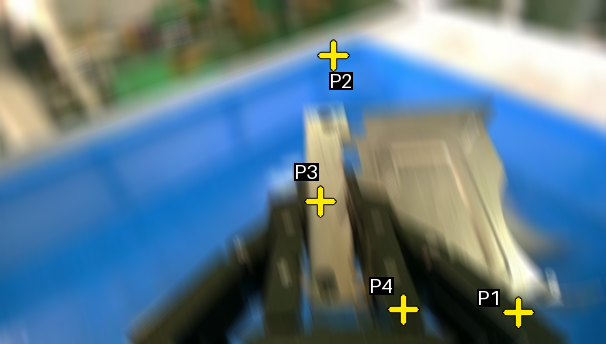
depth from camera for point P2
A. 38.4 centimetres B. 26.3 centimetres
A
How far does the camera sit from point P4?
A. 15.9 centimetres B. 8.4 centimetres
B
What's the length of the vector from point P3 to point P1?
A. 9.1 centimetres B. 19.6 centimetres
A
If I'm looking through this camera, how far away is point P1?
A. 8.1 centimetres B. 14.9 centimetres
A
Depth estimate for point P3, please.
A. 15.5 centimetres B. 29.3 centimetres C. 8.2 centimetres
A
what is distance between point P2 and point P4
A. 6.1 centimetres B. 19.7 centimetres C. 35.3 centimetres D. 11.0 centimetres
C
